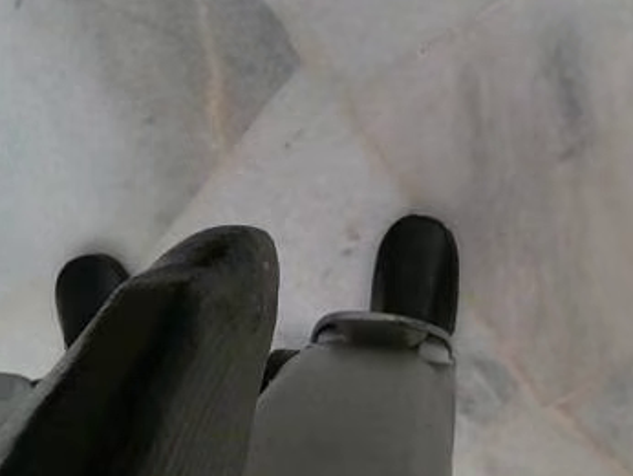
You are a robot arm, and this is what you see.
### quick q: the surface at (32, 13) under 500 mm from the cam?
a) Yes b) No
b

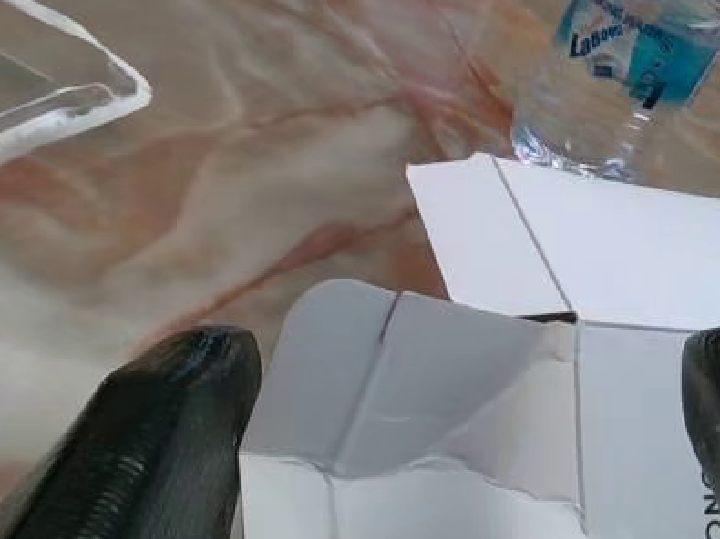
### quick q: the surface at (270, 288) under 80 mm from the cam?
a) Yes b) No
b

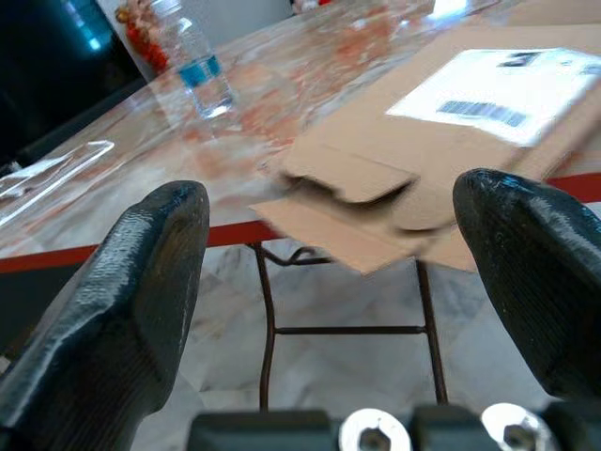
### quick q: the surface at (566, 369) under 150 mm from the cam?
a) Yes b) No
a

